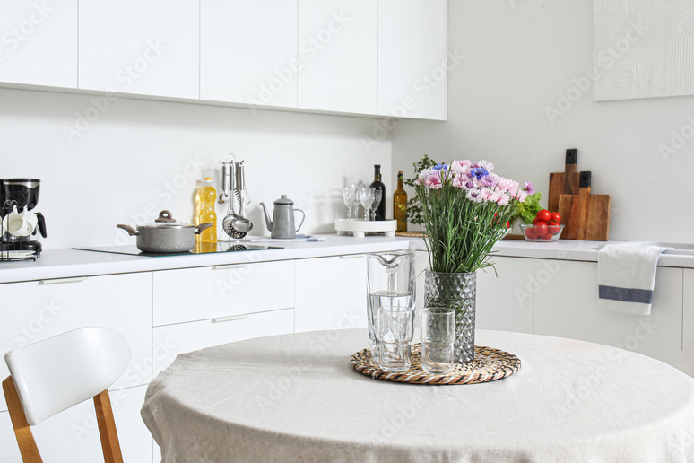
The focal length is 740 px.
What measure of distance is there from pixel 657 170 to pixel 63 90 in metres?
2.57

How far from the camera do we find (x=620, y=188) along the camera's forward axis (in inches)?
138

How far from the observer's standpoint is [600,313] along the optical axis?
2996 mm

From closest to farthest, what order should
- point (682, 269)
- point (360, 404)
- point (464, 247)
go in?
point (360, 404)
point (464, 247)
point (682, 269)

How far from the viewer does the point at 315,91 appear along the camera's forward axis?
3478 millimetres

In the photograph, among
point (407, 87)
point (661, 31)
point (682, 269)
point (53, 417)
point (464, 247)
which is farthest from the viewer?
point (407, 87)

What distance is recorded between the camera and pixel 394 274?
1495mm

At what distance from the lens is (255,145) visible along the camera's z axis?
3640mm

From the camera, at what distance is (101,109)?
3.08 metres

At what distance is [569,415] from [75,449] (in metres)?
1.78

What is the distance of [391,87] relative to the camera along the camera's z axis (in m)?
3.83

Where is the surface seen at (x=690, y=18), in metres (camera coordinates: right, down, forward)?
(1.51, -0.93, 3.23)

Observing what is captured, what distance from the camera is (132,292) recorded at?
8.31 feet

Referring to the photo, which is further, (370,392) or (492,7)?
(492,7)

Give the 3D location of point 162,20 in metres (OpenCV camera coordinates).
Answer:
(-0.72, -0.83, 2.90)

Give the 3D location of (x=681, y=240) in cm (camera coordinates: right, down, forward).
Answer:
(151, 4, 330)

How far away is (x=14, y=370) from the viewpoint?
4.78 ft

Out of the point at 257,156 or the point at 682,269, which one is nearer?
the point at 682,269

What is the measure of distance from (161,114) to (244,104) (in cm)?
38

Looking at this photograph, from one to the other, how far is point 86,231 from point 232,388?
1.92 meters

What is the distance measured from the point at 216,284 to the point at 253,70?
1000 millimetres

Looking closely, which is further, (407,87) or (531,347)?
(407,87)

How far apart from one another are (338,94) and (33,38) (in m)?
1.46
